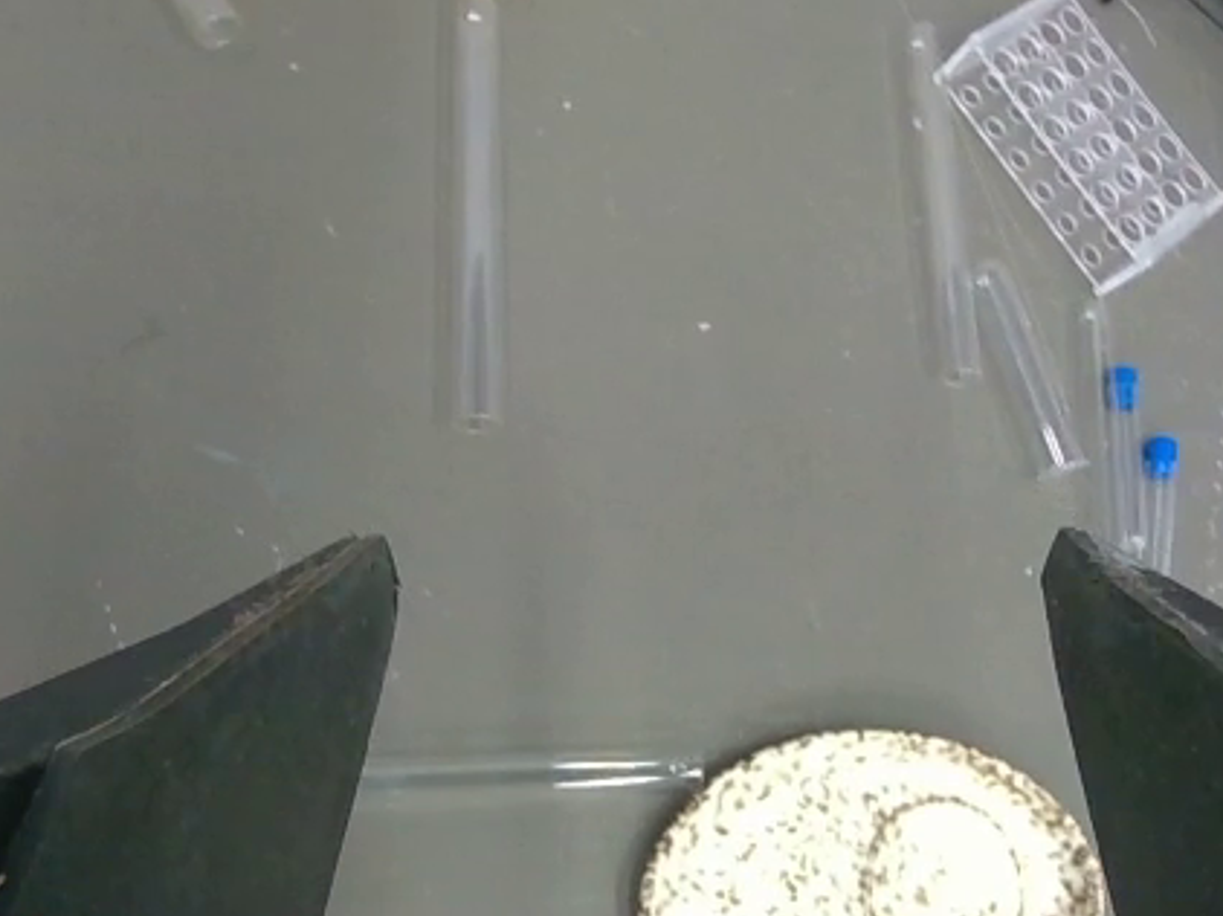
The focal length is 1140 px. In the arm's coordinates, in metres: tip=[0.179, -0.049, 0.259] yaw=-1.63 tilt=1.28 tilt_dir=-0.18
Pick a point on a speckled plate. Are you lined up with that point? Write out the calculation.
Speckled plate: pixel (870, 905)
Spot straight below the gripper: (433, 741)
Offset right in the image ~ 0.155 m
Offset up in the image ~ -0.049 m
Image right, in the arm's axes = (cos(yaw), sin(yaw)) = (cos(-1.63), sin(-1.63)) = (-0.059, -0.998)
Image up, in the arm's axes = (-sin(yaw), cos(yaw)) = (0.998, -0.059)
Move = offset right * image right + offset up * image up = 0.155 * (-0.059, -0.998) + (-0.049) * (0.998, -0.059) = (-0.058, -0.152) m
Goal = tip + move = (0.179, -0.049) + (-0.058, -0.152) = (0.121, -0.201) m
Length of the move = sqrt((-0.058)**2 + (-0.152)**2) = 0.163 m
Lined up (within 0.02 m)? 0.163 >= 0.02, so no
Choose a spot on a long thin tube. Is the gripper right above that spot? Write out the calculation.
Long thin tube: pixel (476, 24)
Spot straight below the gripper: (433, 741)
Offset right in the image ~ -0.010 m, ignoring height (the point only appears right of the landing spot because of the viewpoint)
Offset up in the image ~ 0.277 m
Image right, in the arm's axes = (cos(yaw), sin(yaw)) = (cos(-1.63), sin(-1.63)) = (-0.059, -0.998)
Image up, in the arm's axes = (-sin(yaw), cos(yaw)) = (0.998, -0.059)
Move = offset right * image right + offset up * image up = -0.010 * (-0.059, -0.998) + 0.277 * (0.998, -0.059) = (0.277, -0.006) m
Goal = tip + move = (0.179, -0.049) + (0.277, -0.006) = (0.456, -0.055) m
Length of the move = sqrt(0.277**2 + (-0.006)**2) = 0.277 m
Lined up (within 0.02 m)? 0.277 >= 0.02, so no
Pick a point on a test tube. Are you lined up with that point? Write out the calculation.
Test tube: pixel (1018, 363)
Spot straight below the gripper: (433, 741)
Offset right in the image ~ 0.239 m
Offset up in the image ~ 0.172 m
Image right, in the arm's axes = (cos(yaw), sin(yaw)) = (cos(-1.63), sin(-1.63)) = (-0.059, -0.998)
Image up, in the arm's axes = (-sin(yaw), cos(yaw)) = (0.998, -0.059)
Move = offset right * image right + offset up * image up = 0.239 * (-0.059, -0.998) + 0.172 * (0.998, -0.059) = (0.158, -0.249) m
Goal = tip + move = (0.179, -0.049) + (0.158, -0.249) = (0.337, -0.298) m
Length of the move = sqrt(0.158**2 + (-0.249)**2) = 0.295 m
Lined up (within 0.02 m)? 0.295 >= 0.02, so no
